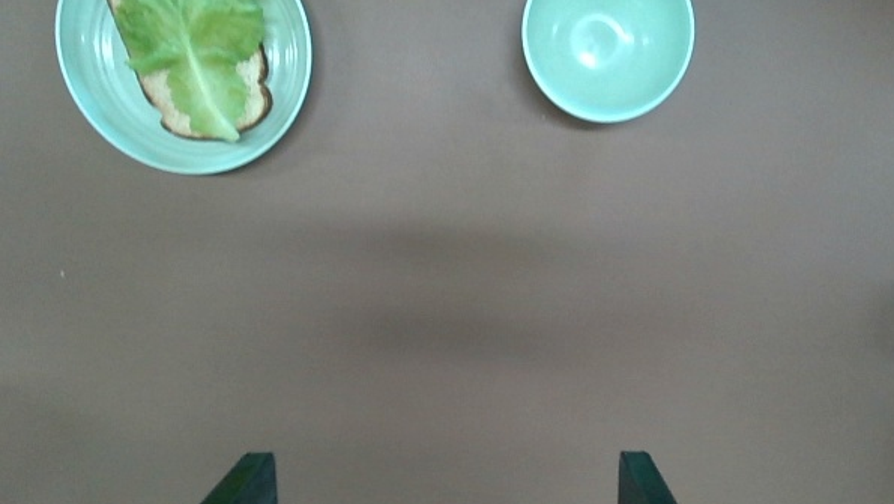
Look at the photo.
- lateral correction for the mint-green ceramic bowl at (609, 15): right
- forward gap from the gripper tips along the approach axis to the mint-green ceramic bowl at (609, 15): 13.3 inches
- Camera frame vertical offset sign from the gripper axis for the mint-green ceramic bowl at (609, 15): up
